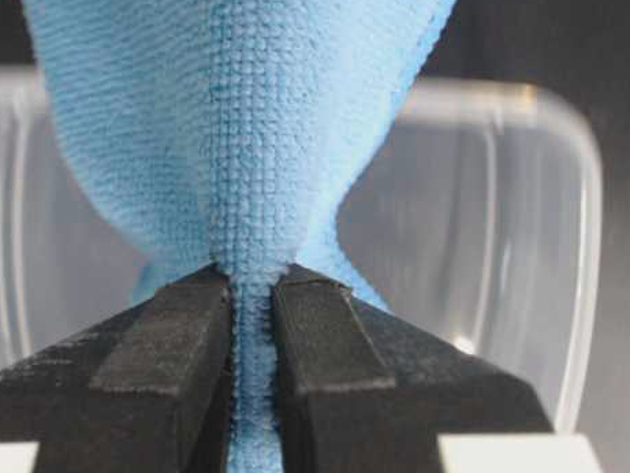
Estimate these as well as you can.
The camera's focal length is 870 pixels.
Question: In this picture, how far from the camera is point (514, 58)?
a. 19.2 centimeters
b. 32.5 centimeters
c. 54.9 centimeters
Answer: b

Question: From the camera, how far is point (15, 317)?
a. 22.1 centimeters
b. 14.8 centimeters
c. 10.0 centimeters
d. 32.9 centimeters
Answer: d

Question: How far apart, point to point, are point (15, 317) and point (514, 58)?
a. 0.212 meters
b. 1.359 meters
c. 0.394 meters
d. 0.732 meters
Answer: a

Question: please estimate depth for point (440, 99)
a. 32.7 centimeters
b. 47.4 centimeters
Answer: a

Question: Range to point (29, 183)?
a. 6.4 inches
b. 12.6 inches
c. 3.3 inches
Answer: b

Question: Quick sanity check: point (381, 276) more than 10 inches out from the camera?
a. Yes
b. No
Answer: a

